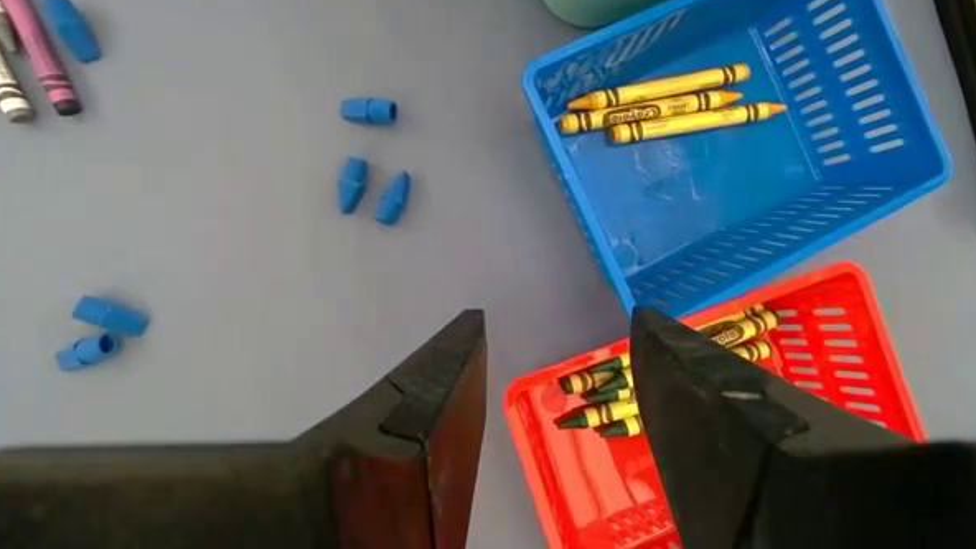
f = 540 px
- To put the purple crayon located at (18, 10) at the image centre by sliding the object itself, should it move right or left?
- right
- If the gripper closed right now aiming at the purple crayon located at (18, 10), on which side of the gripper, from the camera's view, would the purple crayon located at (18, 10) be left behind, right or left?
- left
